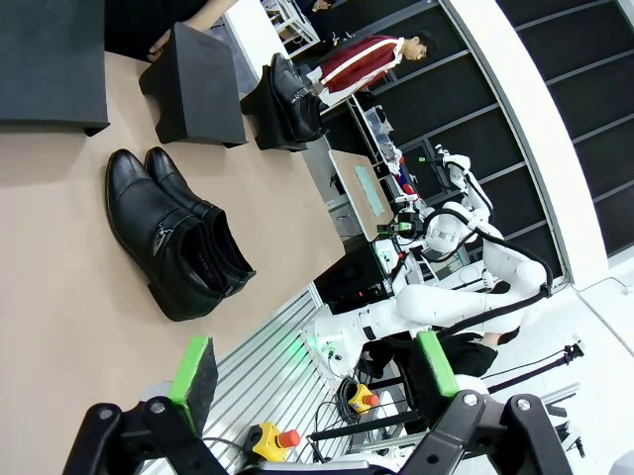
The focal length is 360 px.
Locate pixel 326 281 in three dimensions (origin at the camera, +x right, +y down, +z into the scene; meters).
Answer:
(0.063, 0.244, 2.263)

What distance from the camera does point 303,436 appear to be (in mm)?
850

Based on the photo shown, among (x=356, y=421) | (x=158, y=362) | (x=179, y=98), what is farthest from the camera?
(x=356, y=421)

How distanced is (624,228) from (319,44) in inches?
182.77

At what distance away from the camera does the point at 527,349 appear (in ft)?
10.431

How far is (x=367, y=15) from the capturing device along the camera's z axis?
4021mm

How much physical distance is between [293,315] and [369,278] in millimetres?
1129

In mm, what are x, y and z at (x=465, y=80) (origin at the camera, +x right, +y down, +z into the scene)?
(1861, -2035, 3925)

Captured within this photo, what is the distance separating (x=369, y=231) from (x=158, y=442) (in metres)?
2.055

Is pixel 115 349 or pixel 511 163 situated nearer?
pixel 115 349

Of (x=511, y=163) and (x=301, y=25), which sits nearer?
(x=301, y=25)

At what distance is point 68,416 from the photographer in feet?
0.938

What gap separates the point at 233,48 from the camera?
1170 mm

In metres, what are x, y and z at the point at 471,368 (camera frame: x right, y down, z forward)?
(1.080, 0.879, 2.251)

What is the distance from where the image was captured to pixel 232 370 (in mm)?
742

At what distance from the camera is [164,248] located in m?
0.434

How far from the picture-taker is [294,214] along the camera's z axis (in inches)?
39.61

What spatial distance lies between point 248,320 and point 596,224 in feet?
15.376

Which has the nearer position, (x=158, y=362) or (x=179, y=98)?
(x=158, y=362)

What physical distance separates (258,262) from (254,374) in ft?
0.891

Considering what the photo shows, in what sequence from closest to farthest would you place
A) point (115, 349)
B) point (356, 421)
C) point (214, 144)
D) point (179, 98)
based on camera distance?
1. point (115, 349)
2. point (179, 98)
3. point (214, 144)
4. point (356, 421)

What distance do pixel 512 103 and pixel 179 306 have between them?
14.529 feet

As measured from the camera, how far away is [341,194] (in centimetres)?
229.8
